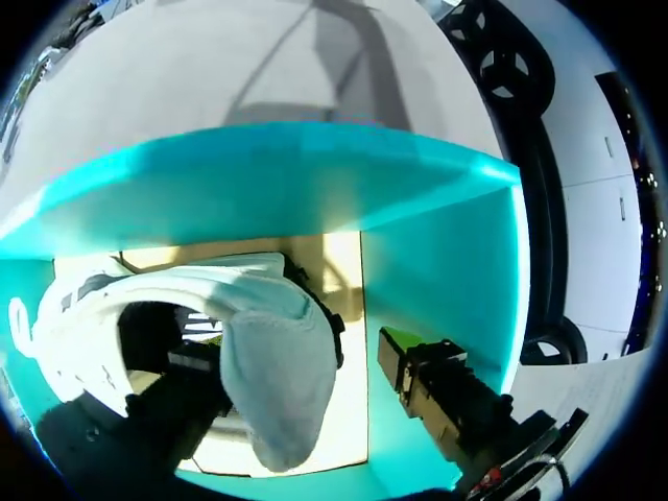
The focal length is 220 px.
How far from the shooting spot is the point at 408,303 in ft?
0.373

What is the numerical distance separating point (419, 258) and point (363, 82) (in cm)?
20.5

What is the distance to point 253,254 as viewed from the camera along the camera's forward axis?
154mm

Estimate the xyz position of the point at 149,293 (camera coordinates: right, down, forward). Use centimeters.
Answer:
(-7.2, 1.8, 6.7)

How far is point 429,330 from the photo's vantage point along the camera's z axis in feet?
0.312

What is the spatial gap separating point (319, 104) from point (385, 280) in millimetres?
167

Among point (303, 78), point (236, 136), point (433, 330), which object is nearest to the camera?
point (236, 136)

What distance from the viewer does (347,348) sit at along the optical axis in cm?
17.7

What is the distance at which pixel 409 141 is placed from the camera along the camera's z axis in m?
0.038

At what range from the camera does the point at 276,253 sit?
0.154 metres

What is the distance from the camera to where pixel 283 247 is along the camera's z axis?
166 mm

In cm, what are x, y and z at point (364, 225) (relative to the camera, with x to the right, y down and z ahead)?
(2.5, -1.6, 14.5)

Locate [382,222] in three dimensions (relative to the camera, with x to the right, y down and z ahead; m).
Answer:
(0.034, -0.016, 0.132)

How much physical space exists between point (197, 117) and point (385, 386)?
281 millimetres

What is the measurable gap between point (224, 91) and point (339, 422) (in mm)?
345

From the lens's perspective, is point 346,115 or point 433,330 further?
point 346,115

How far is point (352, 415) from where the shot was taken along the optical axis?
17.6 cm

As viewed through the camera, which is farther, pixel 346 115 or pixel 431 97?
pixel 431 97

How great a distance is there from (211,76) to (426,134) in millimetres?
241

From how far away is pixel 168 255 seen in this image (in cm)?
14.4

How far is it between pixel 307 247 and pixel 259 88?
161 mm

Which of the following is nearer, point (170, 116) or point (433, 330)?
point (433, 330)

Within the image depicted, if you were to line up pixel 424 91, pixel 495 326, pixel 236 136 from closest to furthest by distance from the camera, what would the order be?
pixel 236 136 < pixel 495 326 < pixel 424 91
